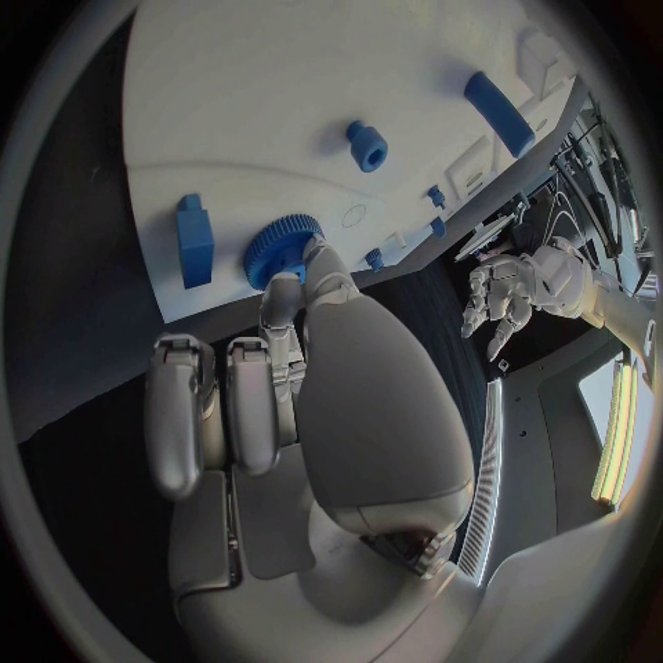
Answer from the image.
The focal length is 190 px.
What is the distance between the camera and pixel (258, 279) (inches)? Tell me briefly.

Looking through the camera, pixel (258, 279) is about 4.7 in away.

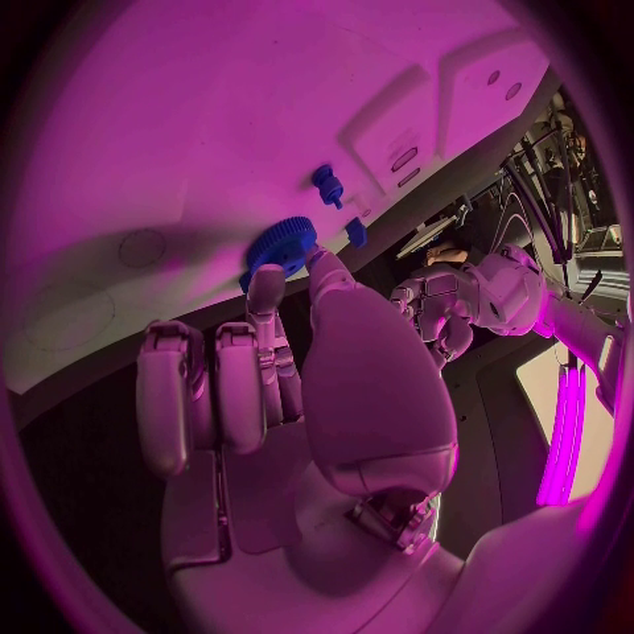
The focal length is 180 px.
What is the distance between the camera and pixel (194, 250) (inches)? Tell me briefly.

Looking through the camera, pixel (194, 250) is about 3.3 in away.

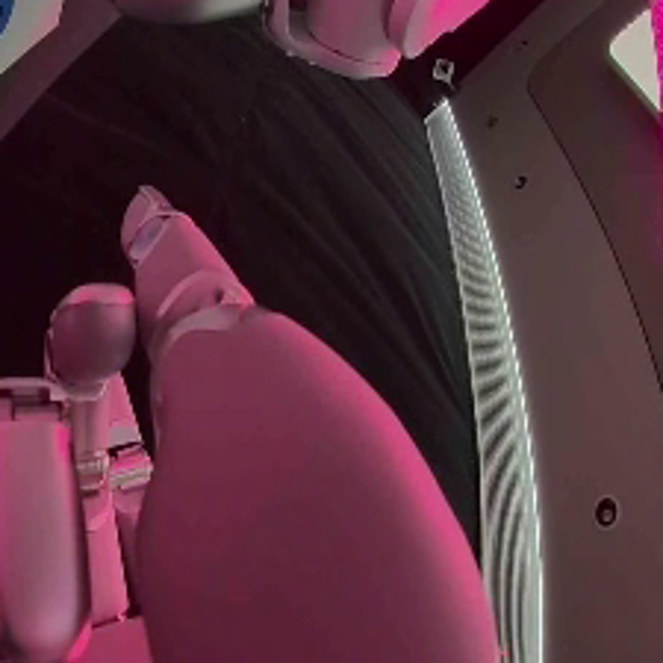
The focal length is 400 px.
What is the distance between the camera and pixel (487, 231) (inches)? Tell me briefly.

Looking through the camera, pixel (487, 231) is about 84.2 in away.

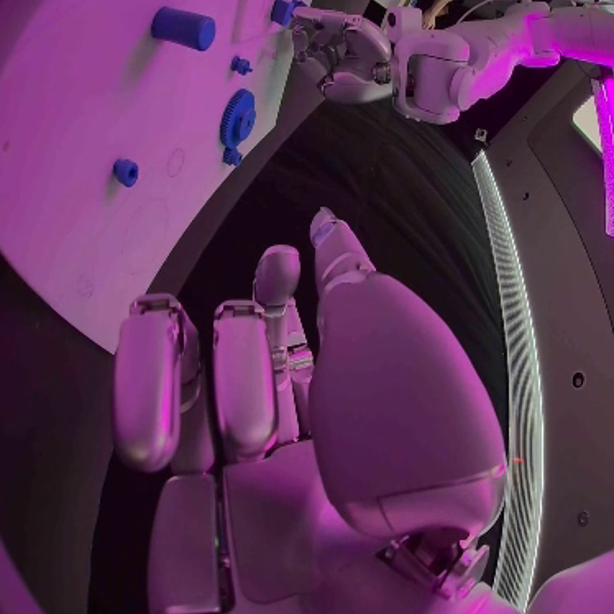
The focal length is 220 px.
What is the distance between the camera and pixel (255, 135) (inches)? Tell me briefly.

Looking through the camera, pixel (255, 135) is about 12.0 in away.

